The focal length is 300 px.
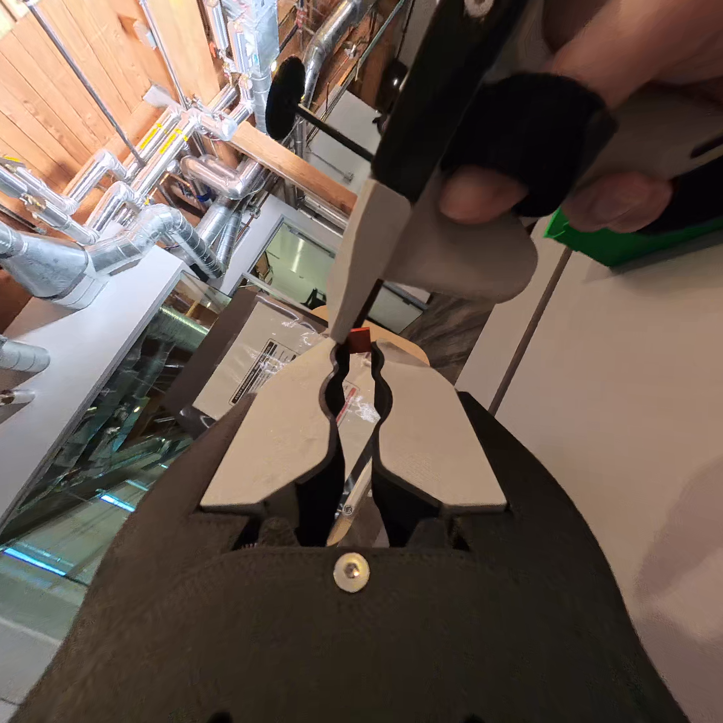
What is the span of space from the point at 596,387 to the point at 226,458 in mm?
403

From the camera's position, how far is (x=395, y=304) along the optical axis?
4636mm

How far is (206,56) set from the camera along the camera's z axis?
7.599 feet

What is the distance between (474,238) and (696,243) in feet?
1.361

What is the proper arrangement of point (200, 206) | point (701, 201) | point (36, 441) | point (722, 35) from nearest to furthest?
point (722, 35) < point (701, 201) < point (36, 441) < point (200, 206)

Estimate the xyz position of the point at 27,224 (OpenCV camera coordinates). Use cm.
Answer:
(-254.6, -104.7, 231.4)

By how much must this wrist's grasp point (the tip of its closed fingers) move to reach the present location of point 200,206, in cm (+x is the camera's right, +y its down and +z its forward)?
(-184.9, -177.3, 334.3)

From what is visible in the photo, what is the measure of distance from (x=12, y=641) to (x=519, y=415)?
3615mm

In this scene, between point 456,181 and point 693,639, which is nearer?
point 456,181

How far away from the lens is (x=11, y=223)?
2.249 m

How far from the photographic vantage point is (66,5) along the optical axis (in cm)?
189.7

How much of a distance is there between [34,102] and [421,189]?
10.977 feet

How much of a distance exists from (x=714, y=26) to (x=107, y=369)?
318.7 centimetres

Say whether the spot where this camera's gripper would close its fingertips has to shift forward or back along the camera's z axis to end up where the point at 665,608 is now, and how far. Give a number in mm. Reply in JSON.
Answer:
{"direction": "forward", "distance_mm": 60}

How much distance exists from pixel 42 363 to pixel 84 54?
221.7 cm

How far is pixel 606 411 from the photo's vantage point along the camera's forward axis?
31.8 cm

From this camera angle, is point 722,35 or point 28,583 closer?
point 722,35

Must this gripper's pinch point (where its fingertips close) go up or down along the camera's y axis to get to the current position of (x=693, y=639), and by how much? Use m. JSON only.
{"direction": "down", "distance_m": 0.179}

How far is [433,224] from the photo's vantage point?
9.1 centimetres

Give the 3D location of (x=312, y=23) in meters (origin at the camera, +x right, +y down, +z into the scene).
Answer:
(-0.608, -4.218, 3.781)

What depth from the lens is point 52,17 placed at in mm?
1866

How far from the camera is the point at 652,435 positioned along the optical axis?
10.50 inches

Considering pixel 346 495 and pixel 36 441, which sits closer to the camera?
pixel 346 495

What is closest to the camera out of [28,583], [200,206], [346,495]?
[346,495]

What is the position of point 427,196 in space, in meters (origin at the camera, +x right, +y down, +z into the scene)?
(0.019, -0.048, 0.087)

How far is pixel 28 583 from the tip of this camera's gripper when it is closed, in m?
4.033

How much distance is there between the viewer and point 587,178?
9.9cm
